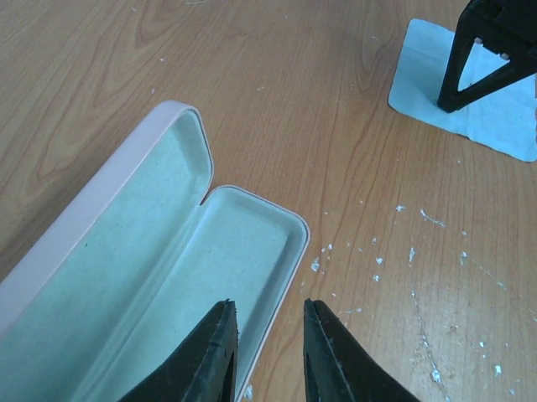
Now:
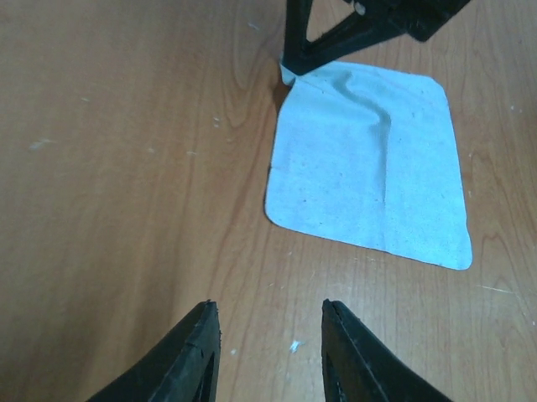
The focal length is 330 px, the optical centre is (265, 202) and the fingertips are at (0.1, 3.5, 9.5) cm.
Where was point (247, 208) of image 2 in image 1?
[370, 132]
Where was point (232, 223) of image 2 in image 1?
[361, 138]
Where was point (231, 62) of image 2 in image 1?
[360, 56]
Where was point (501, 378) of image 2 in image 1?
out of view
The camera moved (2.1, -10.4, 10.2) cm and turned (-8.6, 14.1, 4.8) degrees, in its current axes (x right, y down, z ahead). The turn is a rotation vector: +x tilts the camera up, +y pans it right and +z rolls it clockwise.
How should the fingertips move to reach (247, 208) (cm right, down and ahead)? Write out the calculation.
Same point in image 1: (370, 132)
Lens distortion: small
Corrected for the turn = (370, 132) rotated by (8.6, -14.1, -4.8) degrees = (280, 77)
Parallax in y = 77 - 208 = -131 px
Pixels from centre = 77 - 202 = -125 px
Depth = (focal length × move down - pixels from centre × move ahead) / parallax = (330 × (-10.4) - (-125) × 10.2) / (-131) = (-3432 - (-1275)) / (-131) = -2157 / (-131) = 16.5 cm
Right of the camera = (x - centre x) × depth / focal length = (247 - 265) × 16.5 / 330 = -0.9 cm
Down from the camera = (y - centre y) × depth / focal length = (208 - 202) × 16.5 / 330 = 0.3 cm
From the fingertips = (right, down, depth) - fingertips = (-0.9, 0.3, 16.5) - (0.1, 3.5, 9.5) = (-1.0, -3.2, 7.0) cm
Would closing now pinch that exact spot? no
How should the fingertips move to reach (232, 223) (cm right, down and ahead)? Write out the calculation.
Same point in image 1: (361, 138)
Lens distortion: small
Corrected for the turn = (361, 138) rotated by (8.6, -14.1, -4.8) degrees = (272, 83)
Parallax in y = 83 - 223 = -140 px
Pixels from centre = 83 - 202 = -119 px
Depth = (focal length × move down - pixels from centre × move ahead) / parallax = (330 × (-10.4) - (-119) × 10.2) / (-140) = (-3432 - (-1213.8)) / (-140) = -2218.2 / (-140) = 15.8 cm
Right of the camera = (x - centre x) × depth / focal length = (232 - 265) × 15.8 / 330 = -1.6 cm
Down from the camera = (y - centre y) × depth / focal length = (223 - 202) × 15.8 / 330 = 1.0 cm
From the fingertips = (right, down, depth) - fingertips = (-1.6, 1.0, 15.8) - (0.1, 3.5, 9.5) = (-1.7, -2.5, 6.3) cm
Would closing now pinch that exact spot? no
